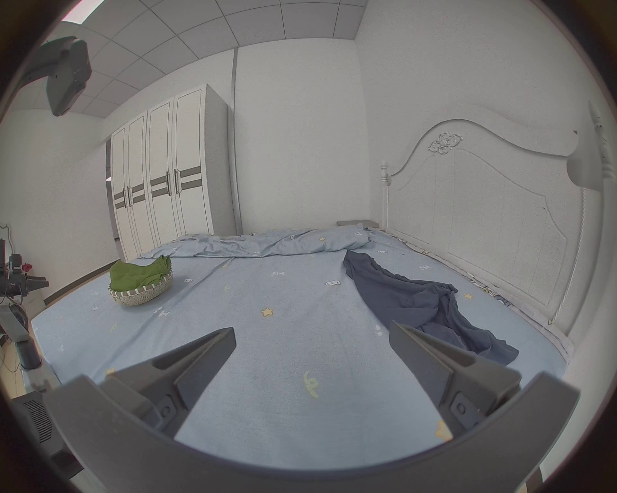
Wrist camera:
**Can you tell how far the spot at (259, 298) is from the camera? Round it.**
20 in

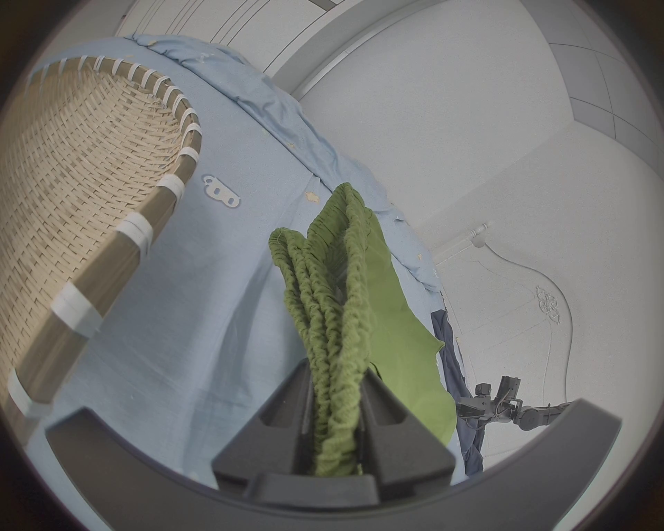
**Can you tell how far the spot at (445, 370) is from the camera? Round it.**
18 in

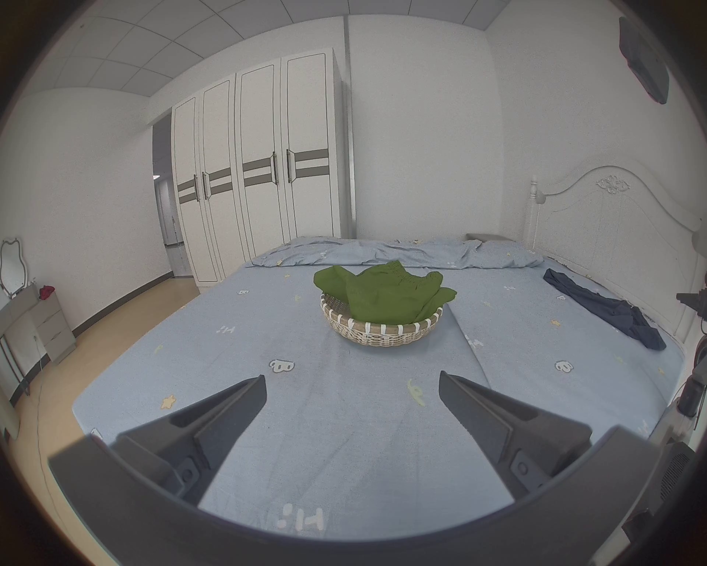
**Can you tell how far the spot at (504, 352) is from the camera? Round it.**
13 in

